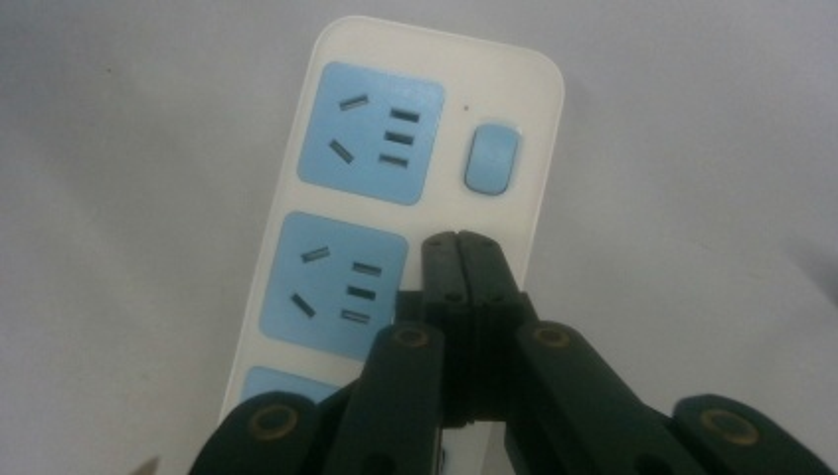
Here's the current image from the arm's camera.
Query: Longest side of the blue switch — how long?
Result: 0.7 inches
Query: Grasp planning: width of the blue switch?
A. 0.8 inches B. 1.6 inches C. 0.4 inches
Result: C
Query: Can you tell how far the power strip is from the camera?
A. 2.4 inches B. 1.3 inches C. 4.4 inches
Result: C
